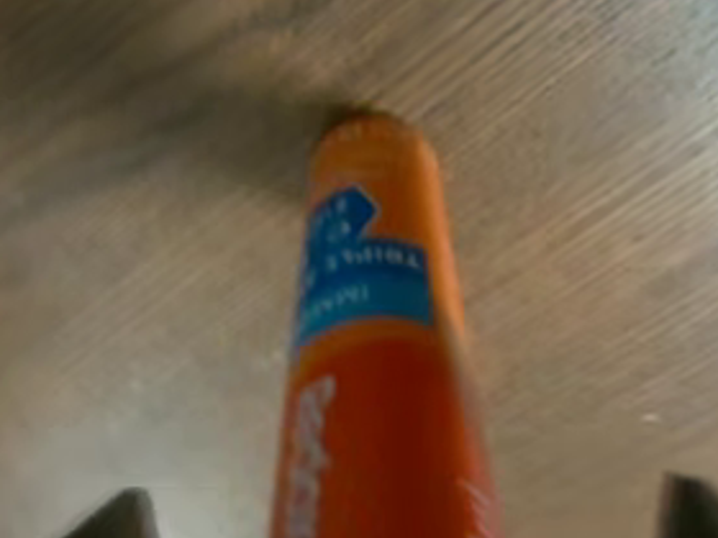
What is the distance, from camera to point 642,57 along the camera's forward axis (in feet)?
0.537

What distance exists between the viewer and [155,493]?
9.15 inches

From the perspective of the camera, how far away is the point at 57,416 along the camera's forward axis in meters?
0.217

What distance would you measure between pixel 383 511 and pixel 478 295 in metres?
0.113

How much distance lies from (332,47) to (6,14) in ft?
0.208

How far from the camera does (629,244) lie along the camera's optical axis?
18.8 centimetres

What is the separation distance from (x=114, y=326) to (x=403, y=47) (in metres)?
0.097

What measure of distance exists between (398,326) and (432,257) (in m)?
0.021

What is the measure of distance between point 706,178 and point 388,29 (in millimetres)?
77

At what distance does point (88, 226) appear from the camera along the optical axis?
0.610 ft

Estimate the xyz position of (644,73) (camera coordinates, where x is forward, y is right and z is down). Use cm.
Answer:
(16.6, 5.8, -4.0)

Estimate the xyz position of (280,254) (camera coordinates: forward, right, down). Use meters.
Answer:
(0.190, -0.018, -0.003)

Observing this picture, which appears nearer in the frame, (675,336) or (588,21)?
(588,21)

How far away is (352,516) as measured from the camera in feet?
0.285

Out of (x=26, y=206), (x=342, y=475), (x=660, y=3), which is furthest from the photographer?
(x=26, y=206)

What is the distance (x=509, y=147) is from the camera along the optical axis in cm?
17.5

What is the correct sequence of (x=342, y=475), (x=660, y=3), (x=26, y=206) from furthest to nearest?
(x=26, y=206) > (x=660, y=3) > (x=342, y=475)

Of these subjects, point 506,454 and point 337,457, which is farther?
point 506,454

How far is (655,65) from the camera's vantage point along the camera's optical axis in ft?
0.540

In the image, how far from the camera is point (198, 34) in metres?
0.162

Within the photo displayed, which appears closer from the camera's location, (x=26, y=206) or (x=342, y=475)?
(x=342, y=475)

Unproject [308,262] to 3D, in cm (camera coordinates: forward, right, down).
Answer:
(13.6, -0.8, -0.1)

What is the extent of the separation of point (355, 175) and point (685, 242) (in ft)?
0.279
